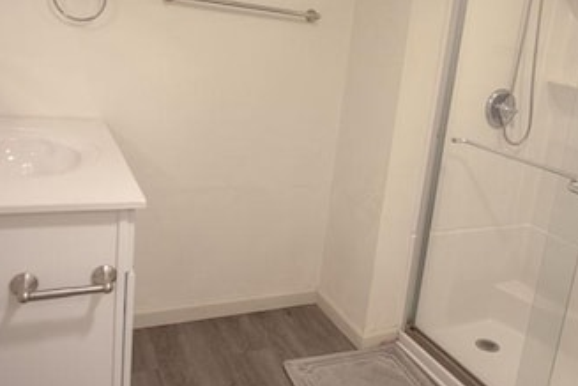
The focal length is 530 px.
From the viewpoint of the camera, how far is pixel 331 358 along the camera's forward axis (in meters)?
2.29

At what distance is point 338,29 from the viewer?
2.34 meters

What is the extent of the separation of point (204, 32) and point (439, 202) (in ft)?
3.98

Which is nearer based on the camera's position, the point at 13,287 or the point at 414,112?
the point at 13,287

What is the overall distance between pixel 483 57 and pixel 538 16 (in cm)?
30

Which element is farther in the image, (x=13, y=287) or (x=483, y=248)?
(x=483, y=248)

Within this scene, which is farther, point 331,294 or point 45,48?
point 331,294

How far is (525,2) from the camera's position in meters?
2.03

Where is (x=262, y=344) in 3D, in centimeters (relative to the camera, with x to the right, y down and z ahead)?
(-9, 63, 238)

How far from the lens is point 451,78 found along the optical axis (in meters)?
2.10

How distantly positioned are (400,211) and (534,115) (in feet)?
2.36

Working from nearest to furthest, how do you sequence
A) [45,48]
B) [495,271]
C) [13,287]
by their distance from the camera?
1. [13,287]
2. [45,48]
3. [495,271]

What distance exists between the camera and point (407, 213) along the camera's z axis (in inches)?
89.4

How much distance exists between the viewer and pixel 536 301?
6.58ft

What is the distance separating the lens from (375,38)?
2.18 meters

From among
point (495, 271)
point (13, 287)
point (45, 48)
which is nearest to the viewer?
point (13, 287)

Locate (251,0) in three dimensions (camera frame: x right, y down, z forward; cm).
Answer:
(-14, -79, 219)

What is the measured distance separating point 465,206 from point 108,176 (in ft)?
4.88

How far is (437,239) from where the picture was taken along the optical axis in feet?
7.59

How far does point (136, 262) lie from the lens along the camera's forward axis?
2.39 meters

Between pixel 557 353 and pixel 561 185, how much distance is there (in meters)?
0.65

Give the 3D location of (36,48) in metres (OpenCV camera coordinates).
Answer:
(-0.85, -0.51, 2.01)

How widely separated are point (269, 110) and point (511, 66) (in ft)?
3.54
